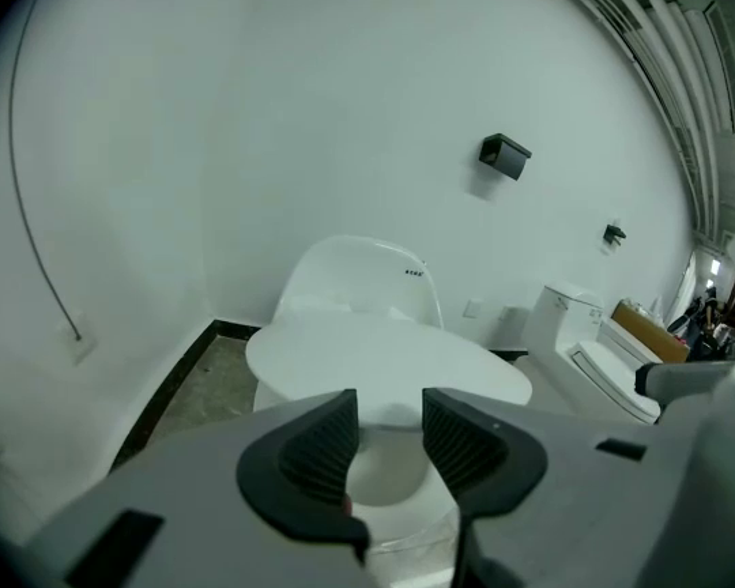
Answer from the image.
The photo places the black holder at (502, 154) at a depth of 573 mm.
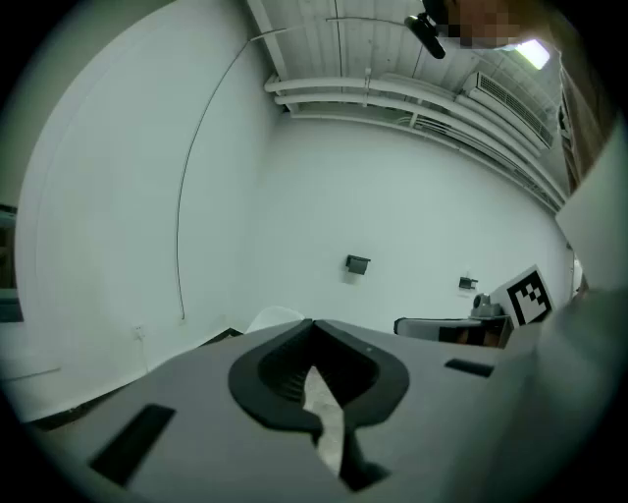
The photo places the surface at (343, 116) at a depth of 1301 mm.
